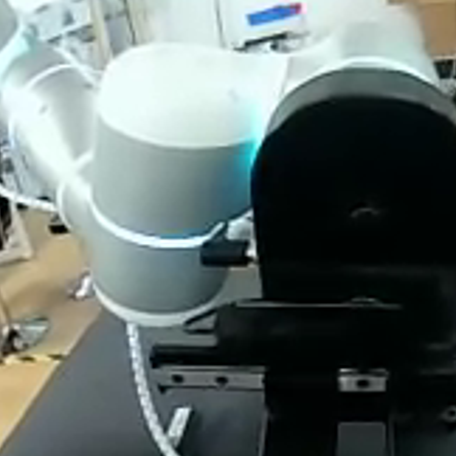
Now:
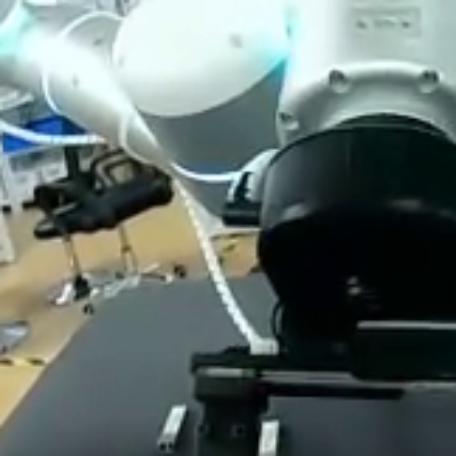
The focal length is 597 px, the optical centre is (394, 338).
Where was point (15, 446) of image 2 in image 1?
[25, 452]
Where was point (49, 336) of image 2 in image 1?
[68, 330]
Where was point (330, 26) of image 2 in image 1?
moved
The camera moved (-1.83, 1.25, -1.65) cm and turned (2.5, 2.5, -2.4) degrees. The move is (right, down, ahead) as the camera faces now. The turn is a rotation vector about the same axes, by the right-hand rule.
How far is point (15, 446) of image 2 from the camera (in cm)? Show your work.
Same point in image 1: (25, 452)
Lens distortion: too large to triangulate
Depth ≈ 46.2 cm
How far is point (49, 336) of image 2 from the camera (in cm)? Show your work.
Same point in image 1: (68, 330)
Lens distortion: too large to triangulate
Depth ≈ 229.8 cm
